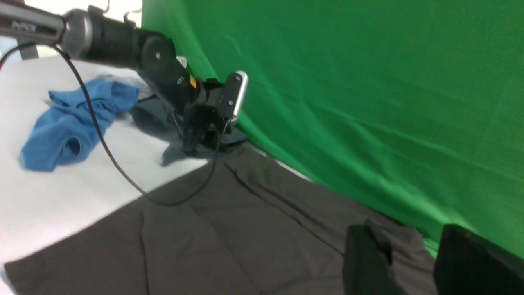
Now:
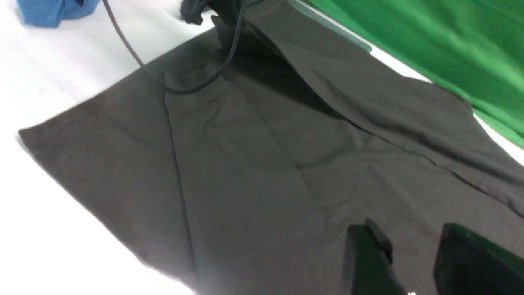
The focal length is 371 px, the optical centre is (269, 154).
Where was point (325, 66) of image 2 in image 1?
[283, 204]
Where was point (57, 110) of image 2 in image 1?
[42, 244]
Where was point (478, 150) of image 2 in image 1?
[417, 276]
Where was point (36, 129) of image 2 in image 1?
[20, 262]
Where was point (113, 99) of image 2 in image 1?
[95, 234]
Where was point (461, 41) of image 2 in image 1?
[390, 184]
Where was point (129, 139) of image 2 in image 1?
[106, 270]
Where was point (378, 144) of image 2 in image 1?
[331, 272]
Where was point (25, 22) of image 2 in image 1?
[25, 167]
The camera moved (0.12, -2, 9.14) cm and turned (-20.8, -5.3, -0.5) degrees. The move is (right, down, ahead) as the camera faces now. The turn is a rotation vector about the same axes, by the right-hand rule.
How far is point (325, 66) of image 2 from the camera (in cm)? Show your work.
Match in image 1: (283, 204)
Lens distortion: small
Corrected for the turn = (283, 204) rotated by (20.8, 5.3, 0.5) degrees = (319, 68)
Parallax in x = 319 - 325 = -6 px, too small to triangulate
Estimated depth: about 60.8 cm
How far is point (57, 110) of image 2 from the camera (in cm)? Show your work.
Match in image 1: (42, 244)
Lens distortion: small
Corrected for the turn = (42, 244) rotated by (20.8, 5.3, 0.5) degrees = (90, 105)
Parallax in x = 90 - 57 = 33 px
Pixels from centre = 90 - 269 = -179 px
Depth = (focal length * move right - pixels from centre * move ahead) / parallax = (371 * 0.12 - (-179) * 9.14) / 33 = (44.52 - (-1636.06)) / 33 = 1680.58 / 33 = 50.9 cm
